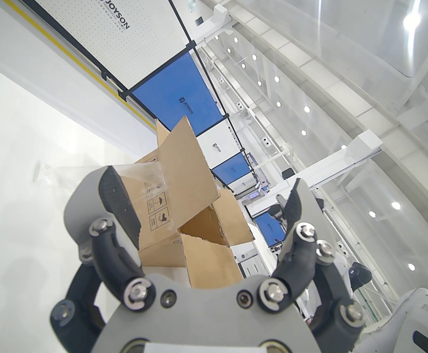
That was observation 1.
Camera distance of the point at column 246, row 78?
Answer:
About 10.42m.
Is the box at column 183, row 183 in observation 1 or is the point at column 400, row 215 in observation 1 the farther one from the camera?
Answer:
The point at column 400, row 215 in observation 1.
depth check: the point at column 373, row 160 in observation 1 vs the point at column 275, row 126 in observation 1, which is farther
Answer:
The point at column 275, row 126 in observation 1.
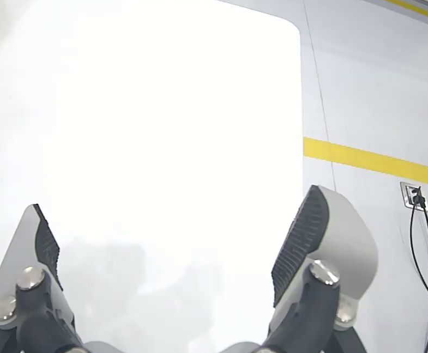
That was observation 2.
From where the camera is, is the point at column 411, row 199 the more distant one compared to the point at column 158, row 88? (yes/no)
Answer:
Yes.
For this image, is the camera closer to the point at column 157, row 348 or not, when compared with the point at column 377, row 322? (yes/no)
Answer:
Yes.
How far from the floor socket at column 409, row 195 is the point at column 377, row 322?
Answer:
About 0.59m.
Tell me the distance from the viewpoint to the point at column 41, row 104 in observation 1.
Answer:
About 0.39m.
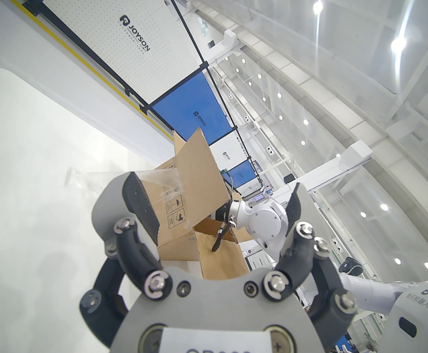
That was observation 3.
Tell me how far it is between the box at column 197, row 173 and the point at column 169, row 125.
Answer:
About 2.77m.
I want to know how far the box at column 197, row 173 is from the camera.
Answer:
About 0.38m.
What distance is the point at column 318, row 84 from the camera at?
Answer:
About 8.03m.
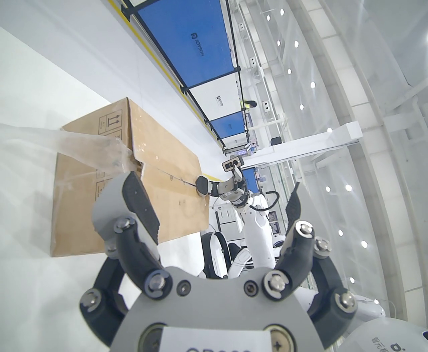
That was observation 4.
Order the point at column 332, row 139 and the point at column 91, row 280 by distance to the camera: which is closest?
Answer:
The point at column 91, row 280.
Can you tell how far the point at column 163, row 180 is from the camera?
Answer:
About 0.30m.
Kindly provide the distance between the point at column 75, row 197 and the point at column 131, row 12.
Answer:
About 2.52m.
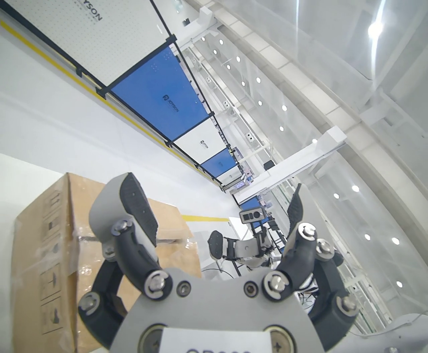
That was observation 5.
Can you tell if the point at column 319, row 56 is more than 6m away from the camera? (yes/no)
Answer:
Yes.
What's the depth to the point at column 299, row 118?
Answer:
About 8.37m.
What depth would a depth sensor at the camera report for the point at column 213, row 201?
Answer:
About 4.53m.
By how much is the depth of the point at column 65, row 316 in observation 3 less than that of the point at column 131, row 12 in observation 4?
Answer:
1.47m.
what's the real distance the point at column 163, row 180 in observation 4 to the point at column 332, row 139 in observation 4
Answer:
About 6.28m.
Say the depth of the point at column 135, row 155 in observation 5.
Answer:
About 2.02m.
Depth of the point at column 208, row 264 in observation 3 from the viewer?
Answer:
About 0.32m.
